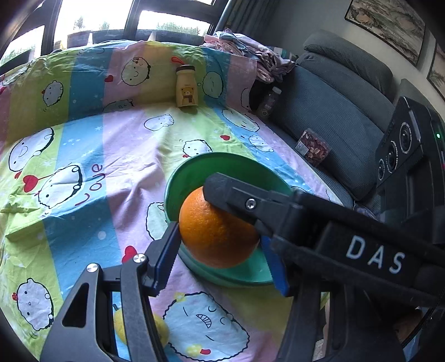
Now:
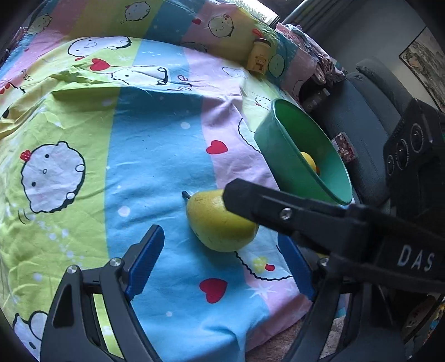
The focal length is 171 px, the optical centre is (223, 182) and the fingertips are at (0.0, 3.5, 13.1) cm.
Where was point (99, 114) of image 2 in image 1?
[40, 247]
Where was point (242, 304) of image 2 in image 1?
out of view
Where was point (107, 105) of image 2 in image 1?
[41, 238]
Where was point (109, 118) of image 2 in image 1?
[47, 249]
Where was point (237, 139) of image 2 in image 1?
[145, 239]
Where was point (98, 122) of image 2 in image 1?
[42, 255]
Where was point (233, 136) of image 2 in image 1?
[141, 235]
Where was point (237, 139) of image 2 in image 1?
[145, 238]
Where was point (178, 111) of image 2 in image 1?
[92, 222]
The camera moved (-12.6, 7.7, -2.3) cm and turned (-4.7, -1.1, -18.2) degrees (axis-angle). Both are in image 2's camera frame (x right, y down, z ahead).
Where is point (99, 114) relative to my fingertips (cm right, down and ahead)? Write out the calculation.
Same point in image 1: (40, 247)
Lens distortion: too large to triangulate
Depth by eye ≈ 14.8 cm
Right of the camera ≈ -14.2 cm
Down from the camera ≈ -7.9 cm
Offset = (right, down, depth) − fingertips = (-14.2, -7.9, 14.8) − (0.0, 3.5, 13.1) = (-14.2, -11.4, 1.7) cm
Is that point where the fingertips would close? no
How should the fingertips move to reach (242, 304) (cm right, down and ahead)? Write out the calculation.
Same point in image 1: out of view, so can't triangulate
Depth by eye ≈ 11.8 cm
Right of the camera ≈ 1.6 cm
Down from the camera ≈ 10.4 cm
Offset = (right, down, depth) − fingertips = (1.6, 10.4, 11.8) − (0.0, 3.5, 13.1) = (1.6, 6.9, -1.3) cm
Is that point where the fingertips would close? no
